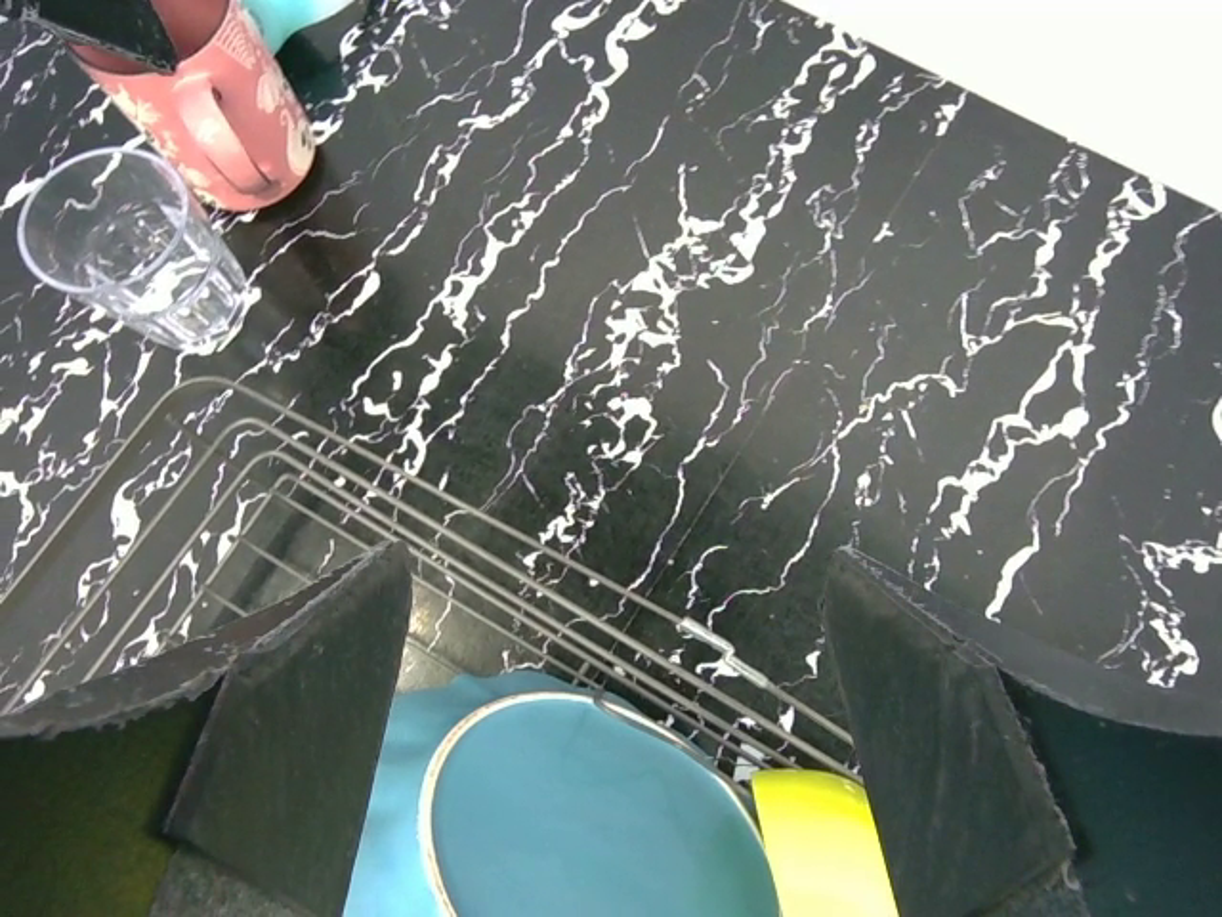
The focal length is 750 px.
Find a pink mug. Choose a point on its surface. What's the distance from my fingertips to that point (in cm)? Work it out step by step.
Where the fingertips would meet: pixel (609, 564), depth ≈ 14.9 cm
Pink mug: pixel (222, 115), depth ≈ 38.4 cm
Forward = object depth - fingertip depth = 38.4 - 14.9 = 23.5 cm
Right of the fingertips ≈ -20.4 cm
Down from the fingertips ≈ -20.1 cm
Straight-line distance = sqrt(forward^2 + right^2 + down^2) = sqrt(23.5^2 + (-20.4)^2 + (-20.1)^2) = 37.0 cm
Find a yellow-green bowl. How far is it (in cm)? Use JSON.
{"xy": [821, 839], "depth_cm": 25.8}
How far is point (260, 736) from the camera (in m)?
0.089
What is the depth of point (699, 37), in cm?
51.3
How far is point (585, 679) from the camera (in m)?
0.390
